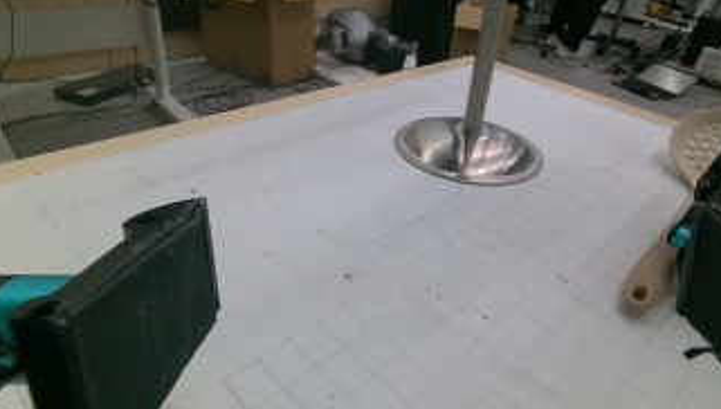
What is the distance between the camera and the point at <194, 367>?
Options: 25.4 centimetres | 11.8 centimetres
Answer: 25.4 centimetres
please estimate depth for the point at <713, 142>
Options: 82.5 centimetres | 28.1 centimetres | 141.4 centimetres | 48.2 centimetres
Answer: 48.2 centimetres
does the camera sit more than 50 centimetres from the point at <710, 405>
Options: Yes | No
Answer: No
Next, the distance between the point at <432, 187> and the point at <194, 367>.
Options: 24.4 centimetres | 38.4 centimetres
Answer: 24.4 centimetres
